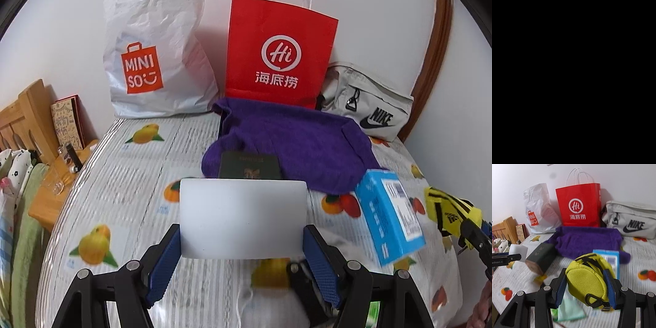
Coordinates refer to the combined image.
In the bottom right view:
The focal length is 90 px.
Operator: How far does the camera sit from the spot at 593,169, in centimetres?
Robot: 41.0 centimetres, roughly.
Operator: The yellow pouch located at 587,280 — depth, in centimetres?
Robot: I'd estimate 9.6 centimetres.
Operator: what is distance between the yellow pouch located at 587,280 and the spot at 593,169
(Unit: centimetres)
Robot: Approximately 59.7 centimetres.
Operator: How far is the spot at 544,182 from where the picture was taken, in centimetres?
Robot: Somewhere near 55.7 centimetres.
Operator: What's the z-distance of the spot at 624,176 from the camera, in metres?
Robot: It's about 0.367 metres away.
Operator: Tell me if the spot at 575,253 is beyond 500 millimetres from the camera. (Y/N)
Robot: N
